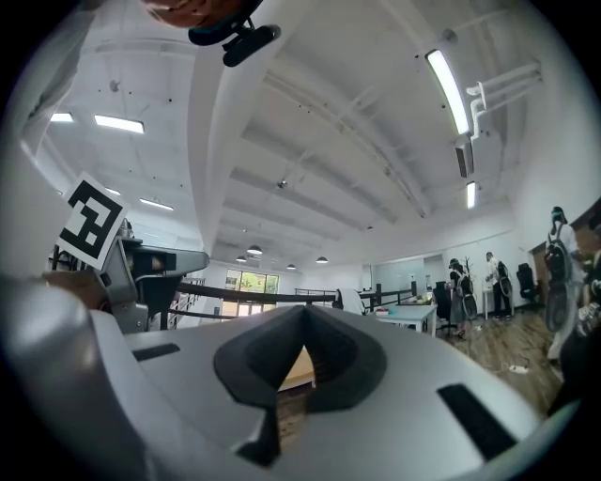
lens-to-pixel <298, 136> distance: 7.4 feet
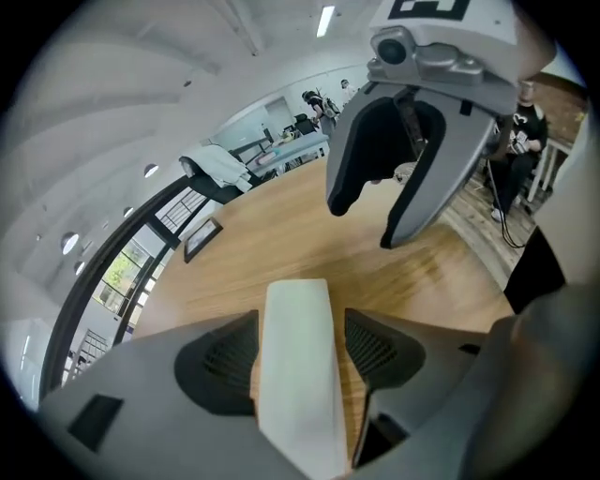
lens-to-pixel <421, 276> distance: 0.4 feet
